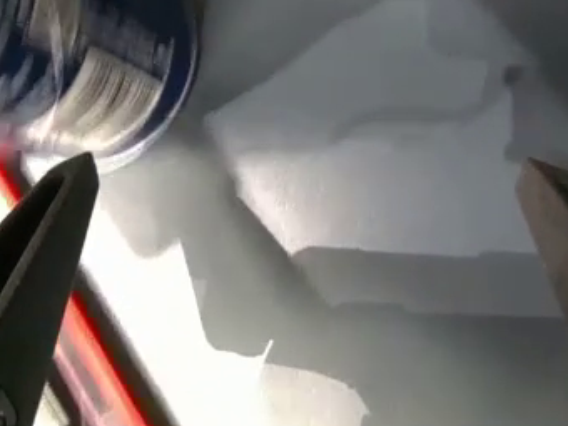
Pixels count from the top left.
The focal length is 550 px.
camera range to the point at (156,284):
17 centimeters
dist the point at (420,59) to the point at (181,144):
7 centimeters
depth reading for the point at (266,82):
16 centimeters
